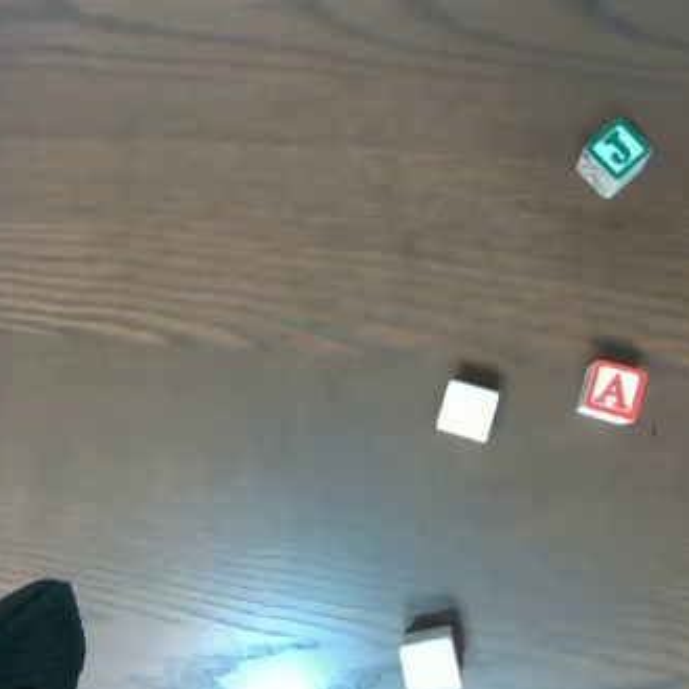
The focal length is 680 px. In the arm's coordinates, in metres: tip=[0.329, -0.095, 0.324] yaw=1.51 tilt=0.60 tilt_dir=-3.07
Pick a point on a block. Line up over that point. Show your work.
Block: at (616, 153)
Going straight down, the gripper lands at: (429, 508)
Error right in the picture ~ 0.112 m
Error up in the picture ~ 0.212 m
Picture right, in the arm's axes = (cos(yaw), sin(yaw)) = (cos(1.51), sin(1.51)) = (0.061, 0.998)
Picture up, in the arm's axes = (-sin(yaw), cos(yaw)) = (-0.998, 0.061)
Move = error right * picture right + error up * picture up = 0.112 * (0.061, 0.998) + 0.212 * (-0.998, 0.061) = (-0.205, 0.125) m
Goal = tip + move = (0.329, -0.095) + (-0.205, 0.125) = (0.124, 0.030) m
Distance to move = sqrt((-0.205)**2 + 0.125**2) = 0.240 m
Lined up already (within 0.02 m)? 0.240 >= 0.02, so no
